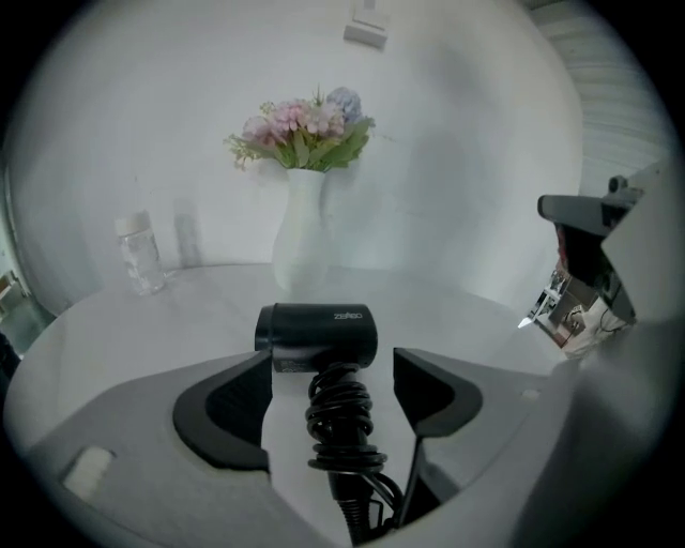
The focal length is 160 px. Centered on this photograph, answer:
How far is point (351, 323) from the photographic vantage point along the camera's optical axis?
0.156 metres

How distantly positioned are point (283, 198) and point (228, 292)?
0.216 m

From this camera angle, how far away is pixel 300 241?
0.246 metres

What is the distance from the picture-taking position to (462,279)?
1.682ft

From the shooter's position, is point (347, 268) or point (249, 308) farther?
point (347, 268)

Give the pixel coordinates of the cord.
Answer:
(340, 423)

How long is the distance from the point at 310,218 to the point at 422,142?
1.049 feet

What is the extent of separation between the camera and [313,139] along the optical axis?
0.528 feet

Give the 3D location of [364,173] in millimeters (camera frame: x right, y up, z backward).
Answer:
(46, 210, -311)

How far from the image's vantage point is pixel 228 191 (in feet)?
0.916

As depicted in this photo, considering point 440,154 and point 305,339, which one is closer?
point 305,339

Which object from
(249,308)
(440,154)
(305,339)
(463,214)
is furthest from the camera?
(463,214)

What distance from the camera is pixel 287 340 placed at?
0.454 ft

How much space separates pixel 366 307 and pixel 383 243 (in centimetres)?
25.9

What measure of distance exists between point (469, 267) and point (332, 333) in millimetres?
577

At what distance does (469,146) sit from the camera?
297mm

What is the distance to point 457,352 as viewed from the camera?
229 mm

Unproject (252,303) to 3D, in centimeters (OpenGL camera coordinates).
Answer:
(-15.3, -5.3, -25.1)
